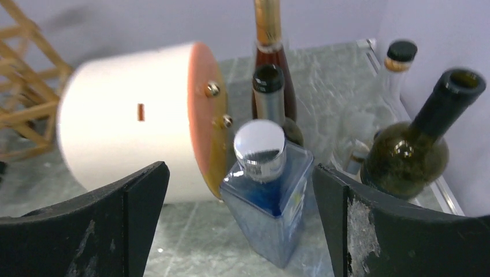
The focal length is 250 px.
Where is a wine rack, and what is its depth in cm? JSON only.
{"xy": [29, 97], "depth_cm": 57.6}
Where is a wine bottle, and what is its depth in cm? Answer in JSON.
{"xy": [271, 54], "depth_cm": 30.3}
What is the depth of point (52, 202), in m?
0.510
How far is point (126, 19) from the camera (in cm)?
59.6
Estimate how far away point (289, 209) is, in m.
0.236
